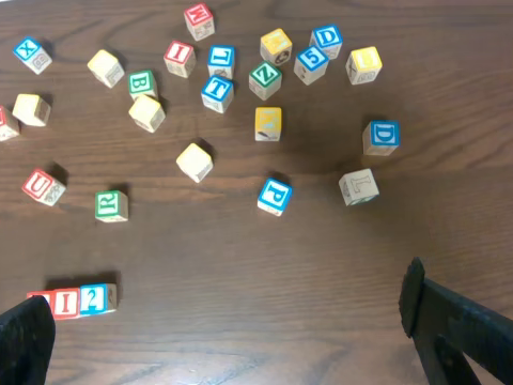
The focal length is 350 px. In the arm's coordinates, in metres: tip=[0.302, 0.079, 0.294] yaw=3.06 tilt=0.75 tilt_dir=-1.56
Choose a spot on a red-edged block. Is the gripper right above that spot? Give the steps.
Red-edged block: at (67, 295)
Where the gripper would land: (245, 309)
Gap right in the image ≈ -0.191 m
Gap up in the image ≈ 0.012 m
Image right, in the arm's axes = (cos(yaw), sin(yaw)) = (cos(3.06), sin(3.06)) = (-0.997, 0.082)
Image up, in the arm's axes = (-sin(yaw), cos(yaw)) = (-0.082, -0.997)
Move = gap right × image right + gap up × image up = -0.191 × (-0.997, 0.082) + 0.012 × (-0.082, -0.997) = (0.189, -0.028) m
Target = tip + move = (0.302, 0.079) + (0.189, -0.028) = (0.491, 0.051) m
Distance to move = √(0.189² + (-0.028)²) = 0.191 m
Lined up (within 0.02 m)? 0.191 ≥ 0.02, so no
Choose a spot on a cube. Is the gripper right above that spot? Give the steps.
Cube: at (277, 191)
Where the gripper would land: (245, 309)
Gap right in the image ≈ 0.037 m
Gap up in the image ≈ 0.123 m
Image right, in the arm's axes = (cos(yaw), sin(yaw)) = (cos(3.06), sin(3.06)) = (-0.997, 0.082)
Image up, in the arm's axes = (-sin(yaw), cos(yaw)) = (-0.082, -0.997)
Move = gap right × image right + gap up × image up = 0.037 × (-0.997, 0.082) + 0.123 × (-0.082, -0.997) = (-0.047, -0.120) m
Target = tip + move = (0.302, 0.079) + (-0.047, -0.120) = (0.255, -0.041) m
Distance to move = √((-0.047)² + (-0.120)²) = 0.129 m
Lined up (within 0.02 m)? 0.129 ≥ 0.02, so no
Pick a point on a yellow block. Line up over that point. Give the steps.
Yellow block: at (277, 42)
Where the gripper would land: (245, 309)
Gap right in the image ≈ 0.045 m
Gap up in the image ≈ 0.319 m
Image right, in the arm's axes = (cos(yaw), sin(yaw)) = (cos(3.06), sin(3.06)) = (-0.997, 0.082)
Image up, in the arm's axes = (-sin(yaw), cos(yaw)) = (-0.082, -0.997)
Move = gap right × image right + gap up × image up = 0.045 × (-0.997, 0.082) + 0.319 × (-0.082, -0.997) = (-0.071, -0.314) m
Target = tip + move = (0.302, 0.079) + (-0.071, -0.314) = (0.231, -0.235) m
Distance to move = √((-0.071)² + (-0.314)²) = 0.322 m
Lined up already (within 0.02 m)? 0.322 ≥ 0.02, so no
